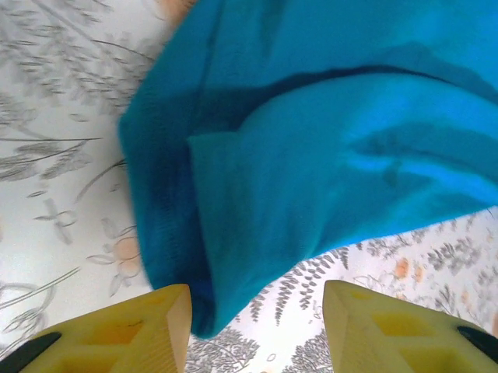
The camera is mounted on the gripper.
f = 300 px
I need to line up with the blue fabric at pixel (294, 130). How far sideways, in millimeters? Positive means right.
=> 22
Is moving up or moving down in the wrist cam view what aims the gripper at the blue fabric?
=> up
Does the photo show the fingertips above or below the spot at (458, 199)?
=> Below.
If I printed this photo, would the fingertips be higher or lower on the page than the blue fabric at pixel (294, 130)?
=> Lower.
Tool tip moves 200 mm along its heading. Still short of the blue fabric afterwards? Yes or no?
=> No.
